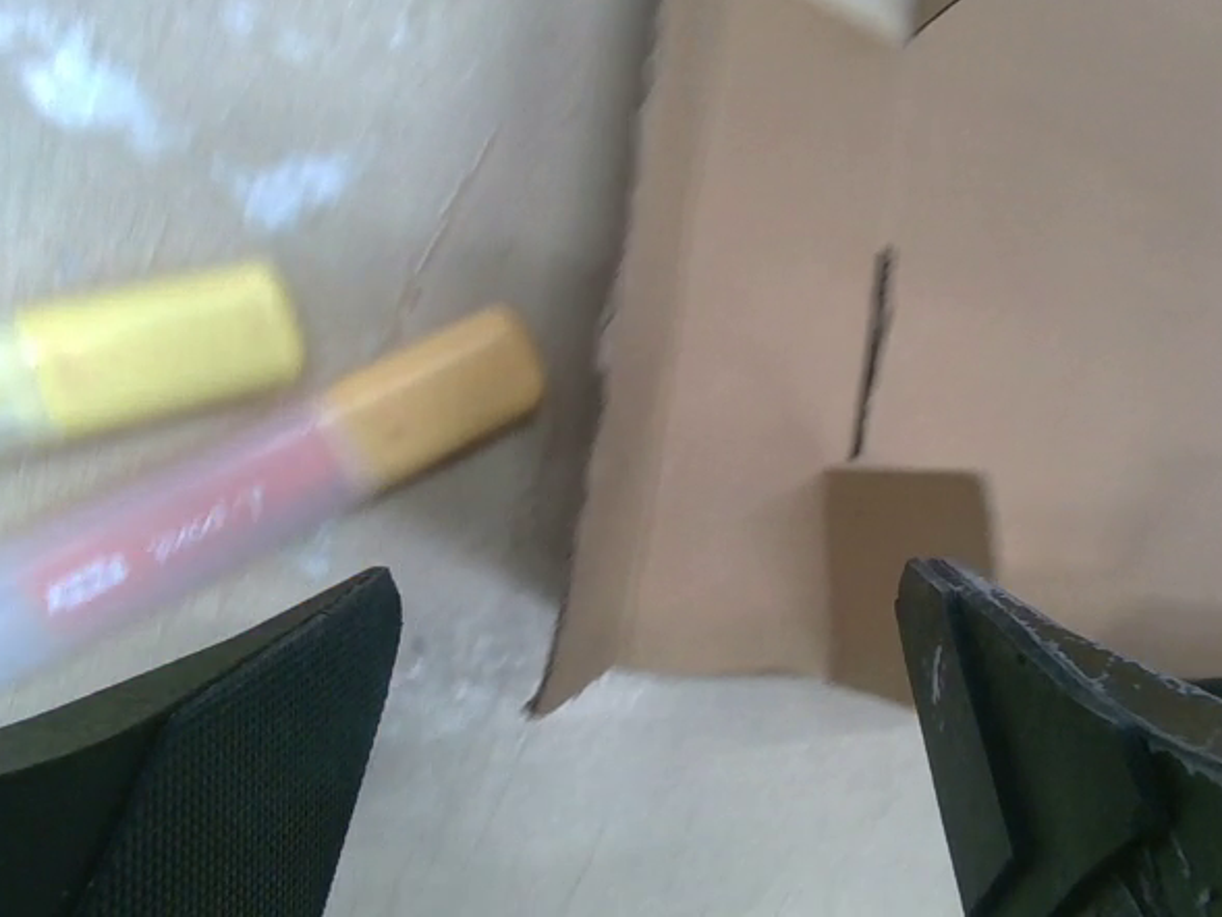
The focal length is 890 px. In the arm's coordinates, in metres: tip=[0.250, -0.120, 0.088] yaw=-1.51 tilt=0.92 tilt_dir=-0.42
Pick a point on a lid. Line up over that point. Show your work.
Lid: pixel (144, 351)
Spot straight below the gripper: (513, 512)
Offset right in the picture ≈ -0.074 m
Offset up in the picture ≈ 0.037 m
Picture right, in the arm's axes = (cos(yaw), sin(yaw)) = (cos(-1.51), sin(-1.51)) = (0.061, -0.998)
Picture up, in the arm's axes = (-sin(yaw), cos(yaw)) = (0.998, 0.061)
Move = offset right × picture right + offset up × picture up = -0.074 × (0.061, -0.998) + 0.037 × (0.998, 0.061) = (0.032, 0.076) m
New position = tip + move = (0.250, -0.120) + (0.032, 0.076) = (0.282, -0.044) m
Distance to move = √(0.032² + 0.076²) = 0.082 m
Lined up to begin with (within 0.02 m)? 0.082 ≥ 0.02, so no
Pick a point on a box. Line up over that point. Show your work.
Box: pixel (998, 223)
Spot straight below the gripper: (513, 512)
Offset right in the picture ≈ 0.158 m
Offset up in the picture ≈ 0.082 m
Picture right, in the arm's axes = (cos(yaw), sin(yaw)) = (cos(-1.51), sin(-1.51)) = (0.061, -0.998)
Picture up, in the arm's axes = (-sin(yaw), cos(yaw)) = (0.998, 0.061)
Move = offset right × picture right + offset up × picture up = 0.158 × (0.061, -0.998) + 0.082 × (0.998, 0.061) = (0.091, -0.153) m
New position = tip + move = (0.250, -0.120) + (0.091, -0.153) = (0.341, -0.273) m
Distance to move = √(0.091² + (-0.153)²) = 0.178 m
Lined up to begin with (within 0.02 m)? 0.178 ≥ 0.02, so no
